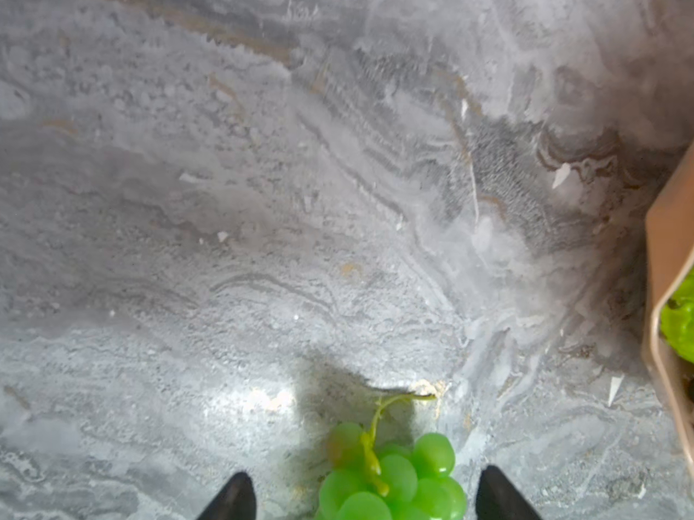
Prompt: I'd like the distance from the camera to pixel [360, 435]. Round it.
Response: 6 inches or so.

Prompt: I'd like to know the distance between pixel [171, 370] and the grey marbled worktop seen at [191, 226]. Round it.
Response: ~2 inches

Prompt: Depth to the grey marbled worktop seen at [191, 226], please. Round it.
Response: The depth is 5 inches.

Prompt: What's the depth of pixel [289, 385] in this frame? Round it.
Response: Approximately 6 inches.

Prompt: Pixel [229, 495] closer than pixel [171, 370]?
Response: Yes

